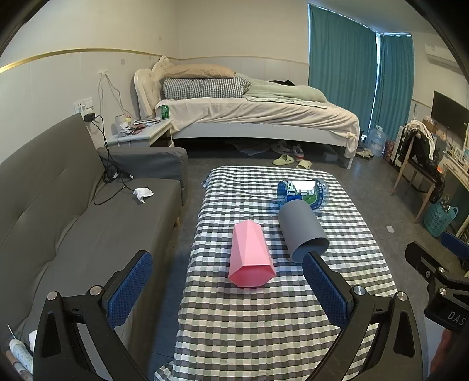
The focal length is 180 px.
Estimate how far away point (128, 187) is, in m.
0.85
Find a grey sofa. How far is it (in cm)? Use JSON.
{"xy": [73, 220], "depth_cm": 63.1}
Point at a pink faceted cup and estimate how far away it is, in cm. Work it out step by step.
Pixel: (249, 253)
Endpoints: (229, 261), (267, 248)
Apparent size = √((267 − 229)² + (261 − 248)²) = 40 px
Physical size ≈ 5.8 cm
Depth = focal length × physical size / apparent size = 180 × 5.8 / 40 = 26.1 cm
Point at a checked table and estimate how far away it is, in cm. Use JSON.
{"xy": [264, 322], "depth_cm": 21.3}
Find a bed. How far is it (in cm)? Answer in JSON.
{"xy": [249, 117], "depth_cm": 146.1}
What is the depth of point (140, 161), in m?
0.88
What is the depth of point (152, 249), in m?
0.58
